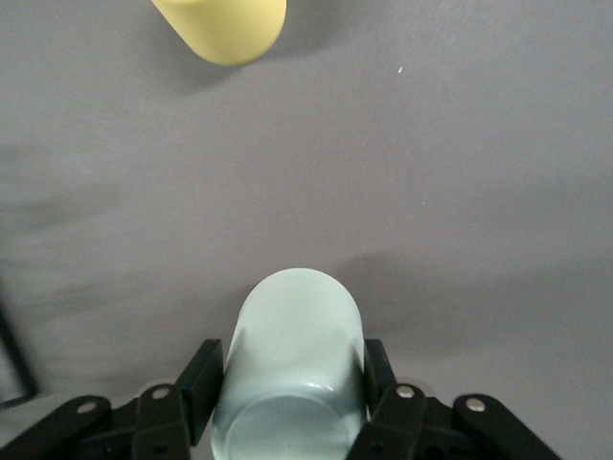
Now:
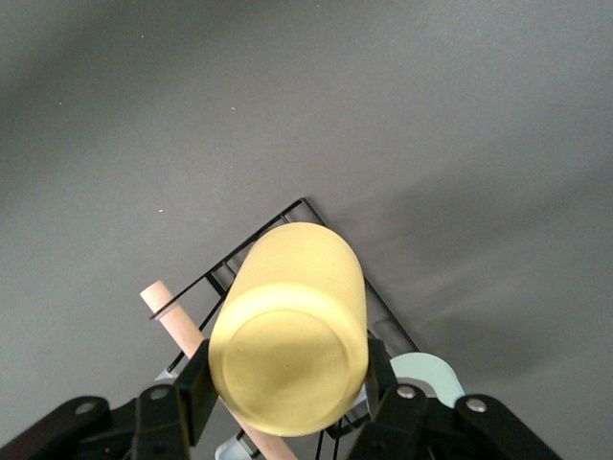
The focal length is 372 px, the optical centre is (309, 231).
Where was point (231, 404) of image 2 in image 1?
moved
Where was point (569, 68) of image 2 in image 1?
[248, 63]
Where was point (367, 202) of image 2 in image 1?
out of view
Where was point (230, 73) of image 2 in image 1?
out of view
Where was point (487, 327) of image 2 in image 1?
[111, 349]
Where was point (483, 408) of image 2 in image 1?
on the gripper
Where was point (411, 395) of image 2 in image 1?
on the gripper
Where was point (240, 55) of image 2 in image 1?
out of view
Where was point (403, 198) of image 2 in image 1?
[33, 161]
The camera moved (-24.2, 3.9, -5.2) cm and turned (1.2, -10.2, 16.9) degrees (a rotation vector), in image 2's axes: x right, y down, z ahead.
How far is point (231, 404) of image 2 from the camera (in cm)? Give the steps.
In image 1: it moved, so can't triangulate
Estimated depth ≈ 13.5 cm
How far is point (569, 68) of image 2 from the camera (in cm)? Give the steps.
In image 1: (248, 63)
Lens distortion: small
With the camera's turn undone = (248, 63) rotated by (-1.2, 10.2, -16.9) degrees = (271, 91)
Parallax in x = 271 − 569 = -298 px
Pixels from centre = 271 − 309 = -38 px
Depth = (focal length × move right − pixels from centre × move ahead) ÷ parallax = (372 × (-24.2) − (-38) × (-5.2)) ÷ (-298) = (-9002.4 − 197.6) ÷ (-298) = -9200 ÷ (-298) = 30.9 cm
